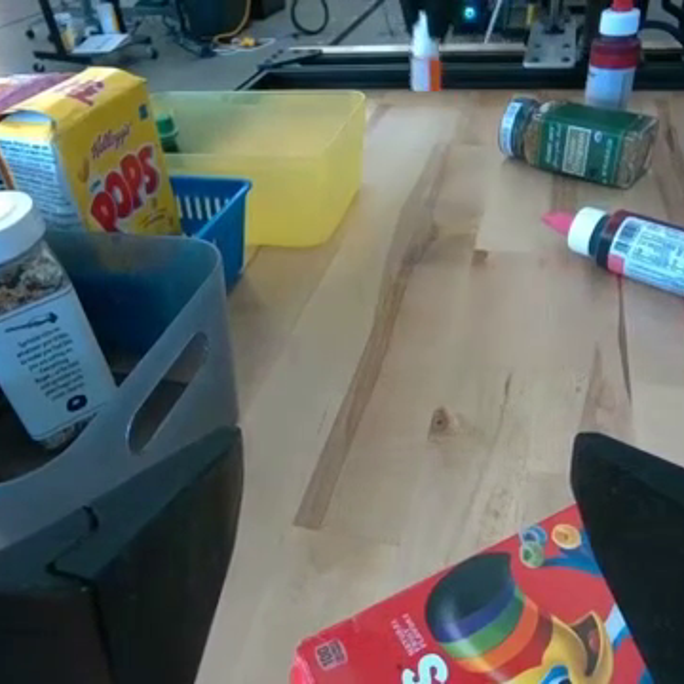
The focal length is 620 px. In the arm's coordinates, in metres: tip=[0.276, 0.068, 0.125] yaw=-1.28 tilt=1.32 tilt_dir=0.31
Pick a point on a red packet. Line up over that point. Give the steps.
Red packet: pixel (500, 618)
Spot straight below the gripper: below the image
Gap right in the image ≈ 0.023 m
Gap up in the image ≈ 0.017 m
Image right, in the arm's axes = (cos(yaw), sin(yaw)) = (cos(-1.28), sin(-1.28)) = (0.287, -0.958)
Image up, in the arm's axes = (-sin(yaw), cos(yaw)) = (0.958, 0.287)
Move = gap right * image right + gap up * image up = 0.023 * (0.287, -0.958) + 0.017 * (0.958, 0.287) = (0.023, -0.017) m
Goal = tip + move = (0.276, 0.068) + (0.023, -0.017) = (0.299, 0.051) m
Distance to move = sqrt(0.023^2 + (-0.017)^2) = 0.029 m
Lined up to begin with (within 0.02 m)? 0.029 >= 0.02, so no
